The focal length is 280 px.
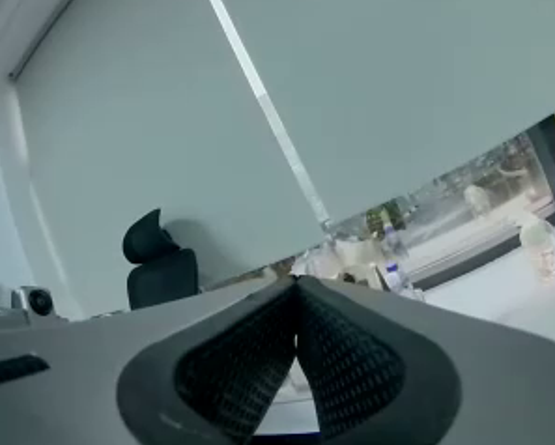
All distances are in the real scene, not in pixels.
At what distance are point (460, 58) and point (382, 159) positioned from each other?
1.381ft

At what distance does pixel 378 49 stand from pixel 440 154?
1.306ft

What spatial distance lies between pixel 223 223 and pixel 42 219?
4.893 feet

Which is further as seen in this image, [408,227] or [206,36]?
[408,227]

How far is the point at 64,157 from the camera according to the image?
144.6 cm

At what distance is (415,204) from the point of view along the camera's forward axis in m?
1.243

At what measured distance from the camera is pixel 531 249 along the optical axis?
656mm

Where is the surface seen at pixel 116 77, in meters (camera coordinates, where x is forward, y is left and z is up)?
(1.155, 0.805, 0.656)

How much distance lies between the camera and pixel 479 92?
0.689 meters

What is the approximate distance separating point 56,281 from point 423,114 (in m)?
2.267

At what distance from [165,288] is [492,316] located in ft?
3.360

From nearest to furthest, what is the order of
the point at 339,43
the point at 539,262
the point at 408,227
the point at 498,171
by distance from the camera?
the point at 539,262
the point at 339,43
the point at 498,171
the point at 408,227

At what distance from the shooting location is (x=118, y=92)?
117.0 cm

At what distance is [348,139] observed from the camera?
2.877 feet

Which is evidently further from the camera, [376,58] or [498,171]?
[498,171]

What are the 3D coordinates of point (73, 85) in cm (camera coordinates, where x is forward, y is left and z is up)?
(129.3, 118.5, 69.9)

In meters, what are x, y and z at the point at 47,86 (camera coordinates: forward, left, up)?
(1.401, 1.505, 0.756)

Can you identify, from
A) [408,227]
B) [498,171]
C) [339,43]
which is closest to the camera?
[339,43]

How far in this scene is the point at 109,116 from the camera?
48.32 inches

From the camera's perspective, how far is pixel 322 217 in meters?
0.986

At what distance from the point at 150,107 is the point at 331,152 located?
2.694ft

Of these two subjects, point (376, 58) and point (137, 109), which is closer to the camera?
point (376, 58)

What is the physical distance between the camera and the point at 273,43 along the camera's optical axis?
0.866 metres
